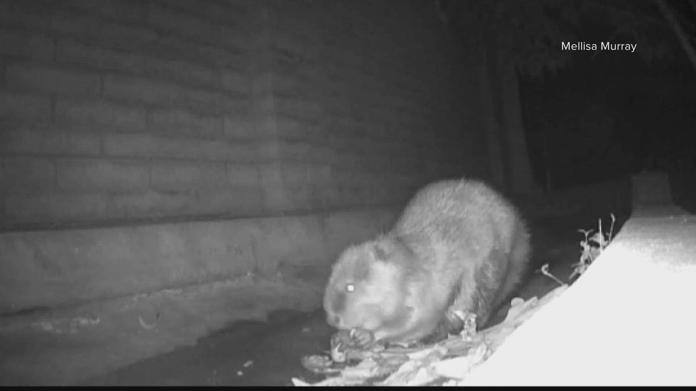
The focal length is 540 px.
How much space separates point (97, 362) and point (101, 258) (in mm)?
783

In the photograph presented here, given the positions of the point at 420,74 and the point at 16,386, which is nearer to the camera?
the point at 16,386

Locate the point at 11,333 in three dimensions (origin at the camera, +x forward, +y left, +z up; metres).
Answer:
(2.68, 1.66, -0.68)

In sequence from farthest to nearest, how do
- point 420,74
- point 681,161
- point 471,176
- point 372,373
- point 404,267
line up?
1. point 681,161
2. point 471,176
3. point 420,74
4. point 404,267
5. point 372,373

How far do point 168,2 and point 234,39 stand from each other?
655 mm

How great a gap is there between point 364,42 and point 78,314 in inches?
182

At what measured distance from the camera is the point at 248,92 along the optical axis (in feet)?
16.1

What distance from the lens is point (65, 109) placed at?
3.59 metres

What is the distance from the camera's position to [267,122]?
4.84 meters

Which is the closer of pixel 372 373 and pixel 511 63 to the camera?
pixel 372 373

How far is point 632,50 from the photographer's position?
9.25m

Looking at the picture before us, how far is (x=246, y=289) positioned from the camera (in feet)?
13.0

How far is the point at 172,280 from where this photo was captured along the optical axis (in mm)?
3600

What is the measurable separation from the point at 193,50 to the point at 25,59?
4.51 ft

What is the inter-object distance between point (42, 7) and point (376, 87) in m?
3.91

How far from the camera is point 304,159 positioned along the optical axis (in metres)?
5.11

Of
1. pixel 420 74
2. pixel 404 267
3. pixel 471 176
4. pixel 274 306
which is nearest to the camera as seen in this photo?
pixel 404 267

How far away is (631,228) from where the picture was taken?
3820 millimetres

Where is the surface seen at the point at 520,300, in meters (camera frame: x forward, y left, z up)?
(3.34, -1.06, -0.65)

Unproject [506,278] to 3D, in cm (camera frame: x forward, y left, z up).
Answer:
(358, -105, -55)

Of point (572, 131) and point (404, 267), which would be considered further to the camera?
point (572, 131)

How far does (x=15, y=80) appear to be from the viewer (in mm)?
3369

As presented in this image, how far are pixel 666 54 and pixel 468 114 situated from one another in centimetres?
330
